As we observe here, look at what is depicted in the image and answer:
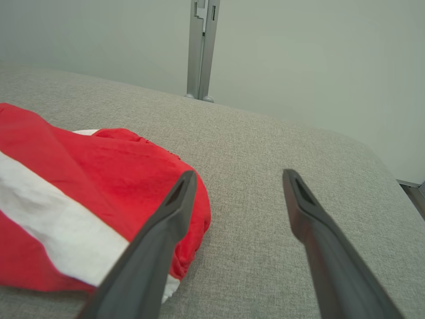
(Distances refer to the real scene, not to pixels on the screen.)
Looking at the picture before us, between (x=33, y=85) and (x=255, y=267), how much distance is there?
41.3 cm

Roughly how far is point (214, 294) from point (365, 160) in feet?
1.11

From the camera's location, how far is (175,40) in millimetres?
610

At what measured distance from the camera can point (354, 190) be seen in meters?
0.28

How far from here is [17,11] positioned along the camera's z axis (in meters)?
0.61

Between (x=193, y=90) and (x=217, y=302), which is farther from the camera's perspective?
(x=193, y=90)

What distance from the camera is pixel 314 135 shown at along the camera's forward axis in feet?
1.26

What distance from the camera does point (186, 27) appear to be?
585mm

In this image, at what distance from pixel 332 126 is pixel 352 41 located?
10.26 inches

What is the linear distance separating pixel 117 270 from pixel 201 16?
645 mm

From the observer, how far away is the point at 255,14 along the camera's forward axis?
0.55 meters

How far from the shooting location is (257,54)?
604 mm

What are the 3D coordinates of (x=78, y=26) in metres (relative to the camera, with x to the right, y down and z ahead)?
(-0.370, -0.369, 0.620)

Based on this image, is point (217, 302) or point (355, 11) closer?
point (217, 302)

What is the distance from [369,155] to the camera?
374mm

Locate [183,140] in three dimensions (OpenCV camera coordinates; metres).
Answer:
(-0.038, -0.025, 0.295)

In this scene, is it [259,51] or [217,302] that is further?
[259,51]
